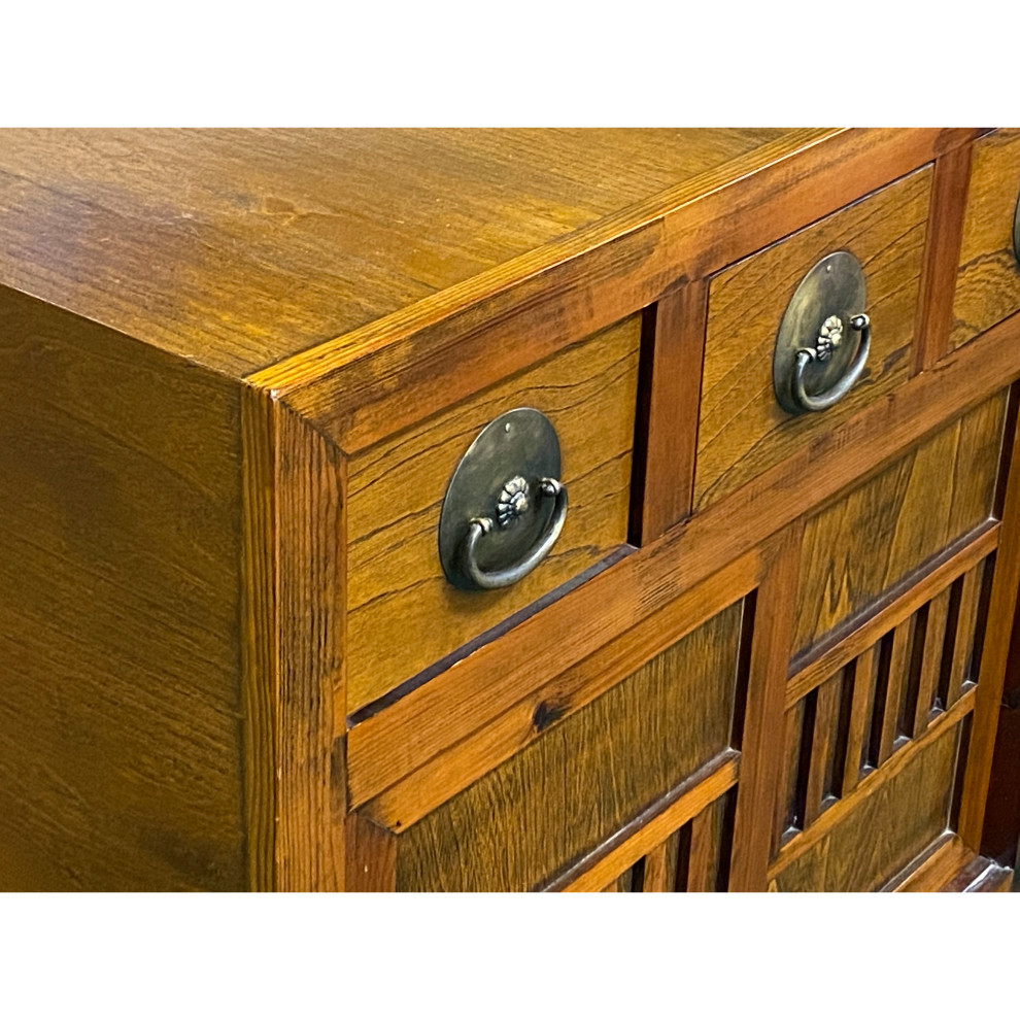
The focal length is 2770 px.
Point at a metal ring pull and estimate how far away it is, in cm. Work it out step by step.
Position in the image: (533, 552)
Endpoints: (468, 577), (566, 500)
Span in pixels = √((566 − 468)² + (577 − 500)²) = 125 px
Physical span ≈ 5.3 cm
Depth = focal length × physical span ÷ span in pixels = 2770 × 5.3 ÷ 125 = 117.4 cm
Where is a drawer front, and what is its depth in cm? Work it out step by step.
Position in the image: (417, 488)
Endpoints: (346, 661), (640, 318)
Span in pixels = √((640 − 346)² + (661 − 318)²) = 452 px
Physical span ≈ 18.9 cm
Depth = focal length × physical span ÷ span in pixels = 2770 × 18.9 ÷ 452 = 115.8 cm
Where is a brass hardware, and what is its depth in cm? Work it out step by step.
Position in the image: (503, 504)
Endpoints: (472, 590), (536, 411)
Span in pixels = √((536 − 472)² + (590 − 411)²) = 190 px
Physical span ≈ 8.0 cm
Depth = focal length × physical span ÷ span in pixels = 2770 × 8.0 ÷ 190 = 116.6 cm
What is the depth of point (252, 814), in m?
1.118
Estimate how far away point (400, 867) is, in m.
1.225
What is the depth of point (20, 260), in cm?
111.6
